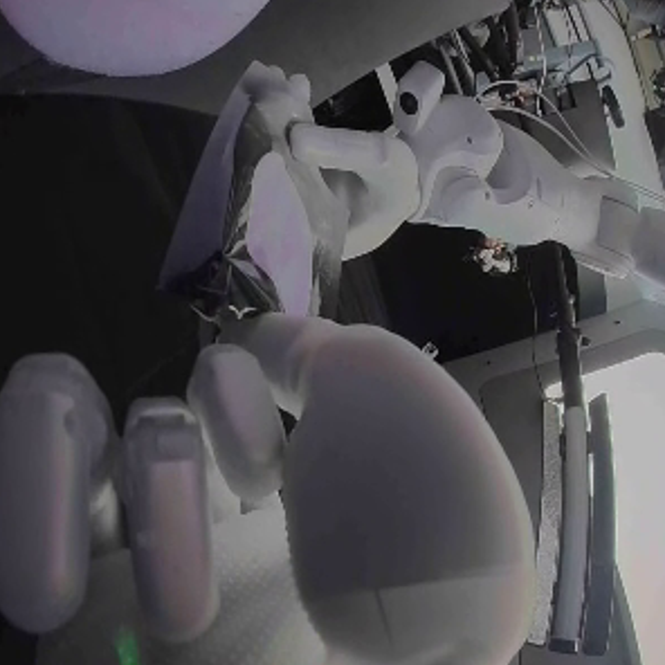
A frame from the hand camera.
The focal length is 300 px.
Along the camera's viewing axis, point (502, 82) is 25.0 inches out.
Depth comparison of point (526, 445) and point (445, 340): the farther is point (445, 340).
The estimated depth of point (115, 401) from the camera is 19.8 inches.
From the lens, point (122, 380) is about 20.8 inches away.
